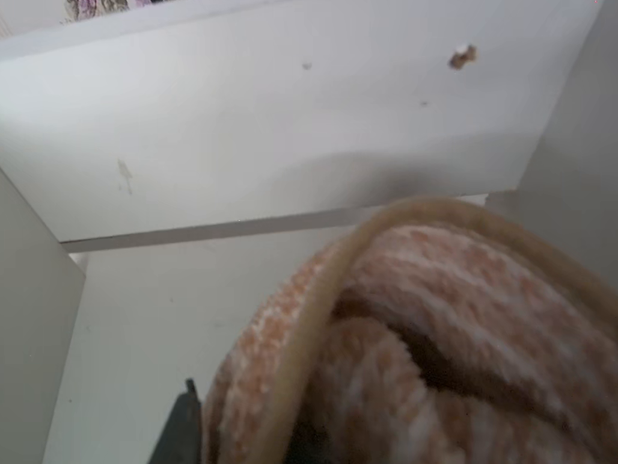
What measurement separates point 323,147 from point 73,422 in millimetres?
137

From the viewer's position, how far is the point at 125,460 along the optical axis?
0.145m

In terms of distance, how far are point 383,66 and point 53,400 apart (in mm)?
167

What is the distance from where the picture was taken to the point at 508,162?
15.5cm

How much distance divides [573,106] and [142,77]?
0.122 metres

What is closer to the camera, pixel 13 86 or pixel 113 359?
pixel 13 86

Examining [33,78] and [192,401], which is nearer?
[192,401]

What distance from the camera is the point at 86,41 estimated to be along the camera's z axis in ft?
0.320

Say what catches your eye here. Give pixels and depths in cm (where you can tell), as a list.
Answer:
- fluffy pinkish-tan striped cloth (481,387)
- bookshelf (263,106): 12.2 cm

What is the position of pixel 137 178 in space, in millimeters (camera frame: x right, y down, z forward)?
(-61, -18, 135)

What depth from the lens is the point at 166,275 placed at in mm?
184

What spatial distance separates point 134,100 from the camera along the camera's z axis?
112mm

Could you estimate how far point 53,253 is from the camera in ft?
0.508

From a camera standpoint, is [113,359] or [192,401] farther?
[113,359]

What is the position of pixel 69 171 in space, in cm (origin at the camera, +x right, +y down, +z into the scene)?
(-8.4, -1.9, 12.8)

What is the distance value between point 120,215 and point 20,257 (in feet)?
0.129

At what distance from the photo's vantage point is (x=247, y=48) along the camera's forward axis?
0.109 meters

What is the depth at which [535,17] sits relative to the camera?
116 mm
